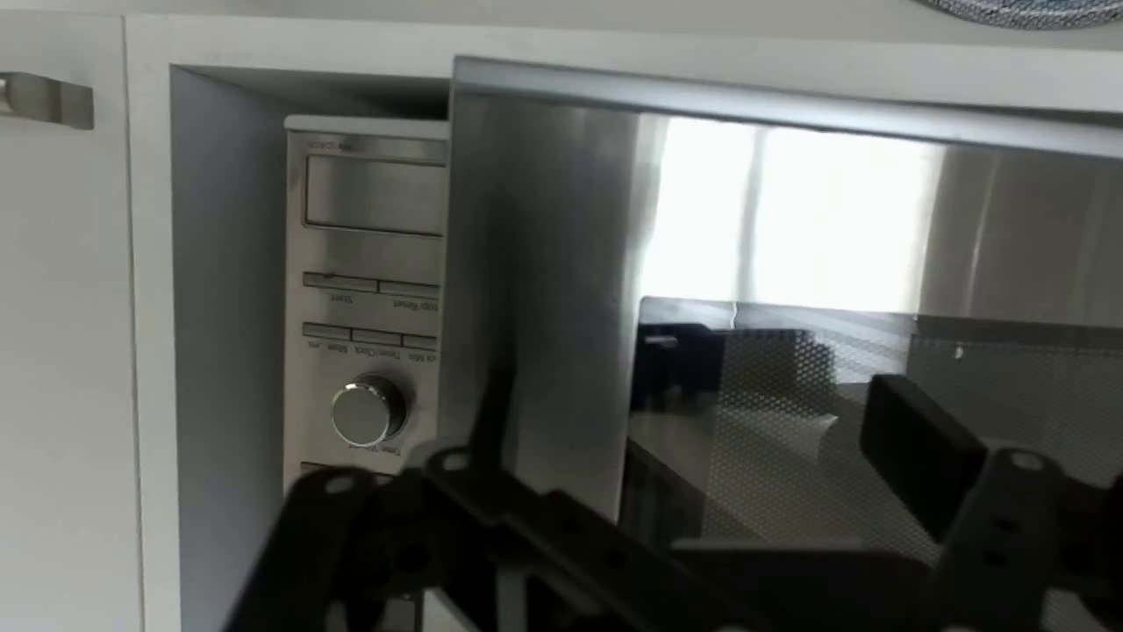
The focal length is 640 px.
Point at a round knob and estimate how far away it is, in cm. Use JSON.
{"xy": [368, 402], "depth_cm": 27.0}
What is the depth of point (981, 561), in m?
0.082
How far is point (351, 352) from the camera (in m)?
0.283
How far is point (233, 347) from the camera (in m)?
0.321
